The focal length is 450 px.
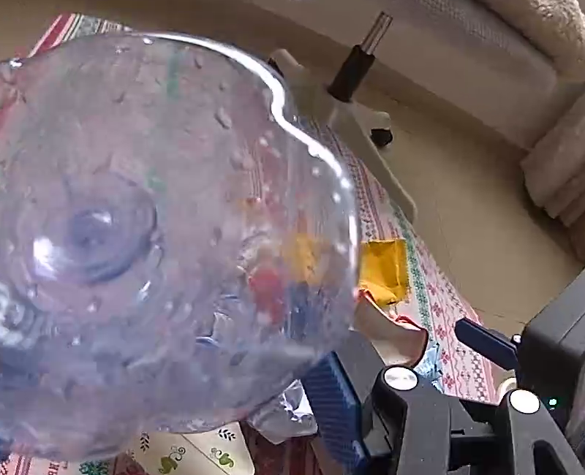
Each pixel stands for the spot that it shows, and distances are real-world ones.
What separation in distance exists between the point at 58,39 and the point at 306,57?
3.232ft

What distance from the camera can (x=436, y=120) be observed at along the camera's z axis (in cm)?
151.1

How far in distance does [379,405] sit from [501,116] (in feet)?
5.52

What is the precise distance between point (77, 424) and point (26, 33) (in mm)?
1062

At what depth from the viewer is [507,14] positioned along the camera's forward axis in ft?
1.75

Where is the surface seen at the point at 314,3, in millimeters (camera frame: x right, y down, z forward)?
(94, -674, 1202)

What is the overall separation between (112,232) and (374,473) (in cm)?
6.5

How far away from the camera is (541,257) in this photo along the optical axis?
4.464ft

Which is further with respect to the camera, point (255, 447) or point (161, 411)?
point (255, 447)

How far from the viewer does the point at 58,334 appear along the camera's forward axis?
2.55 inches

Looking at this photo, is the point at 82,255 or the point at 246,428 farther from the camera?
the point at 246,428

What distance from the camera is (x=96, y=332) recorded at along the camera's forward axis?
6.7 centimetres

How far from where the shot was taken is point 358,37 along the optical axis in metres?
1.29

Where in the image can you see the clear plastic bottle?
(121, 237)

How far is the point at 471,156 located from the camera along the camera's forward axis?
1496 millimetres

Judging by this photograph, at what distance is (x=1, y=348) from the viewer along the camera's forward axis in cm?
6.0

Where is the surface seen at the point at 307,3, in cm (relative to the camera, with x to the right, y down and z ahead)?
(7.4, -67.4, 120.0)

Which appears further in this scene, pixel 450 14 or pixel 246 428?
pixel 450 14
